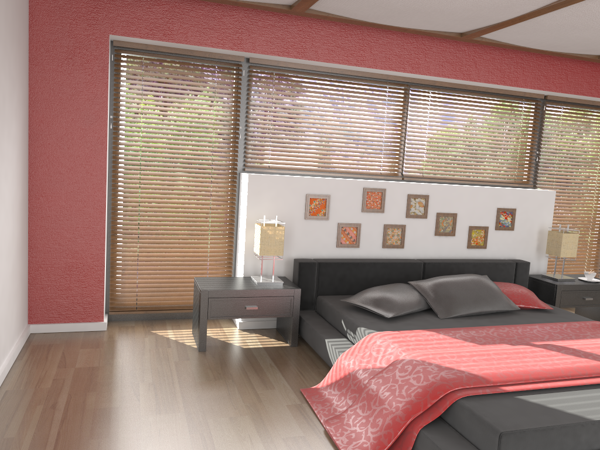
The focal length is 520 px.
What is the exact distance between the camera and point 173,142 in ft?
13.0

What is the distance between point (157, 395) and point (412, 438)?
4.55 feet

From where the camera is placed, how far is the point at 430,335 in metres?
3.05

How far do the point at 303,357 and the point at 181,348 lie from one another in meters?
0.83

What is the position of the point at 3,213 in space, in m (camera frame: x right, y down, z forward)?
(-1.63, -0.06, 2.86)

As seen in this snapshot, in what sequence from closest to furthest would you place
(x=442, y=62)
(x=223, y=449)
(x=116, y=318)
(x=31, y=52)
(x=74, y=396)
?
(x=223, y=449), (x=74, y=396), (x=31, y=52), (x=116, y=318), (x=442, y=62)

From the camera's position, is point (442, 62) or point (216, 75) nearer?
point (216, 75)

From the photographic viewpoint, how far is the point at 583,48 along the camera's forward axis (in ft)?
13.4

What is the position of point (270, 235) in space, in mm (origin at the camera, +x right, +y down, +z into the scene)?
(-206, 73, 3699)

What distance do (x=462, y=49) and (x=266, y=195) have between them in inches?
83.9

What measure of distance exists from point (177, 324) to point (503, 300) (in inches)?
96.6

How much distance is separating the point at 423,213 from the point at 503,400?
7.48 feet

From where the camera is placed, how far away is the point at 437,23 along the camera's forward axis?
3.68m

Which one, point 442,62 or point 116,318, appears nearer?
point 116,318

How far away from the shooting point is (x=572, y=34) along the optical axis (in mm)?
3689

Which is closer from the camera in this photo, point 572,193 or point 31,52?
point 31,52

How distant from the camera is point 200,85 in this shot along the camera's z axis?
13.0ft

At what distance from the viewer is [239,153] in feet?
13.7

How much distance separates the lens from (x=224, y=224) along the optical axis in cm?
419

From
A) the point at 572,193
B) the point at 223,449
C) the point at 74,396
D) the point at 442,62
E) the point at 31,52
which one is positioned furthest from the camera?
the point at 572,193

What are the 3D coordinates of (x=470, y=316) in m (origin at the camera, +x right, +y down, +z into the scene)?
(1.19, 0.64, 3.64)

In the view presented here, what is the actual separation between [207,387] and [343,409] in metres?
0.81

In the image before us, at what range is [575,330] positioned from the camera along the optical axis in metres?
3.35
